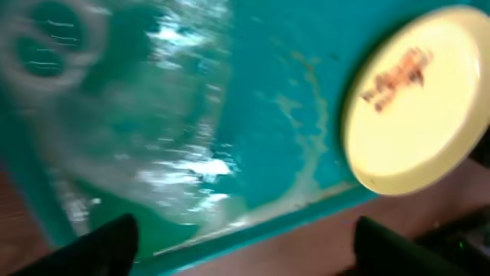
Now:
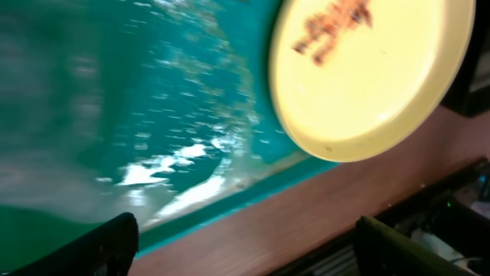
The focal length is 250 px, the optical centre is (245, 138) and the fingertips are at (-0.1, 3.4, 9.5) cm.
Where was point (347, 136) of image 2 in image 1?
[387, 173]
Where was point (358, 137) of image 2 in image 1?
[396, 175]
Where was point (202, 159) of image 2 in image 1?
[275, 179]
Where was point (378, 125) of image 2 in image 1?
[413, 167]
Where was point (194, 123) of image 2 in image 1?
[277, 148]
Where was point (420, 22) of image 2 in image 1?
[460, 88]
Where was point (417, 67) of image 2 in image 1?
[452, 122]
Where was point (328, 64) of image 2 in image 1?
[385, 113]
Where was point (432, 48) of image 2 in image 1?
[463, 111]
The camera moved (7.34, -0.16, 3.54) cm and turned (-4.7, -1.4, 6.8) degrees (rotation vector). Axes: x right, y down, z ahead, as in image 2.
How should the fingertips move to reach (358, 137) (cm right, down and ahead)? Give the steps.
Match in image 1: (396, 175)
Lens distortion: small
Without the rotation = (396, 175) rotated by (4.7, 1.4, -6.8) degrees = (406, 136)
Shift in x = 406 - 358 = 48 px
Pixels from centre = 406 - 245 = 161 px
Depth = (focal length * move right - pixels from centre * move ahead) / shift = (250 * 7.34 - 161 * 3.54) / 48 = (1835 - 569.94) / 48 = 1265.06 / 48 = 26.4 cm
Right of the camera = (x - centre x) * depth / focal length = (358 - 245) * 26.4 / 250 = 11.9 cm
Down from the camera = (y - centre y) * depth / focal length = (137 - 138) * 26.4 / 250 = -0.1 cm
Offset = (right, down, depth) - fingertips = (11.9, -0.1, 26.4) - (-0.1, 3.4, 9.5) = (12.0, -3.5, 16.9) cm
If I closed now, would that point be between the fingertips? no
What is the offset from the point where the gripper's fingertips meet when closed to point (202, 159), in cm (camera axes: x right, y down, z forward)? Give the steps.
Match in image 1: (275, 179)
Lens distortion: small
Without the rotation = (275, 179) rotated by (4.7, 1.4, -6.8) degrees = (284, 154)
Shift in x = 284 - 202 = 82 px
Pixels from centre = 284 - 245 = 39 px
Depth = (focal length * move right - pixels from centre * move ahead) / shift = (250 * 7.34 - 39 * 3.54) / 82 = (1835 - 138.06) / 82 = 1696.94 / 82 = 20.7 cm
Right of the camera = (x - centre x) * depth / focal length = (202 - 245) * 20.7 / 250 = -3.6 cm
Down from the camera = (y - centre y) * depth / focal length = (159 - 138) * 20.7 / 250 = 1.7 cm
Offset = (right, down, depth) - fingertips = (-3.6, 1.7, 20.7) - (-0.1, 3.4, 9.5) = (-3.5, -1.7, 11.2) cm
If I closed now, would that point be between the fingertips? no
